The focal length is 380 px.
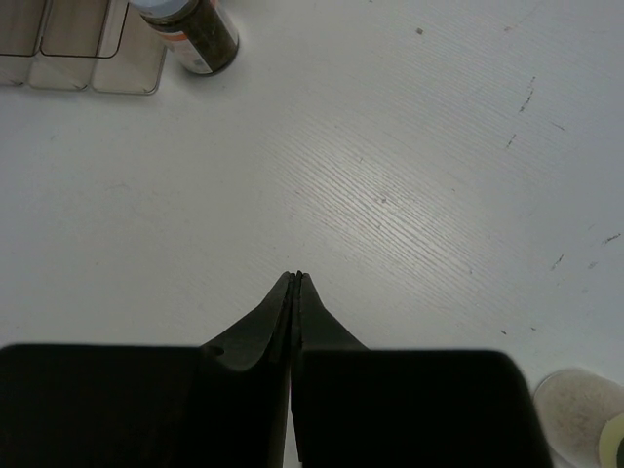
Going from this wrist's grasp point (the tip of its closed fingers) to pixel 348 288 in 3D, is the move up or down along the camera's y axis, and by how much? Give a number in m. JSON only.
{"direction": "down", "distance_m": 0.024}

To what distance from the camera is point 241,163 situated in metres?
0.350

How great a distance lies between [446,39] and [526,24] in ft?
0.221

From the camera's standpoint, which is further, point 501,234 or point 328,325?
point 501,234

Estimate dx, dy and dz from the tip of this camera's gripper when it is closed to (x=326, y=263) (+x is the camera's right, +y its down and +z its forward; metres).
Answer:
(0.018, 0.004, 0.175)

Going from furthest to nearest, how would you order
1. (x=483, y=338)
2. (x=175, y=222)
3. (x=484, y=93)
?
1. (x=175, y=222)
2. (x=484, y=93)
3. (x=483, y=338)

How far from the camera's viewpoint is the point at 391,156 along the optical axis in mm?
327

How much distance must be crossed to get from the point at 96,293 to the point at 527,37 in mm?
449

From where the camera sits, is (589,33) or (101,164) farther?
(101,164)

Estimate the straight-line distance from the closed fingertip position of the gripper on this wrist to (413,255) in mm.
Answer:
186

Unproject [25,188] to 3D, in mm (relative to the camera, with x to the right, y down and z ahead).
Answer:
(-293, -52, 386)

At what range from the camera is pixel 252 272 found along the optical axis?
1.097 feet

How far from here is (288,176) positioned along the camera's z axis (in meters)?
0.341

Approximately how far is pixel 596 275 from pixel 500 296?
72 mm

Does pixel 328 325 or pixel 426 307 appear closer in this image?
pixel 328 325

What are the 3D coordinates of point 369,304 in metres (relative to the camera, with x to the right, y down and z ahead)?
(0.047, 0.053, 0.314)

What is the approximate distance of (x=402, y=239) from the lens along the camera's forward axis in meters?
0.317

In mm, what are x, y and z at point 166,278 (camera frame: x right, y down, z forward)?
(-133, 35, 347)

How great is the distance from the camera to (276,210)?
33.8 centimetres

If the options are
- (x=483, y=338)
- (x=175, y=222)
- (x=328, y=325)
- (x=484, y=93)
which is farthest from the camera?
(x=175, y=222)

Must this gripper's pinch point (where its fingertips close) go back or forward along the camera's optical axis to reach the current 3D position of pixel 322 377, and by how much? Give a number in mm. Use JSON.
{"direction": "back", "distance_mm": 117}

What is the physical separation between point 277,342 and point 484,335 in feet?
0.859

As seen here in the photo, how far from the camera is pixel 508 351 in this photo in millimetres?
292

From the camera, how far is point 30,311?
0.366 m

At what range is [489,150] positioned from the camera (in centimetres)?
31.4

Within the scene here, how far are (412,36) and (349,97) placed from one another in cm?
7.9

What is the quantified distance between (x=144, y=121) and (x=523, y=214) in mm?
354
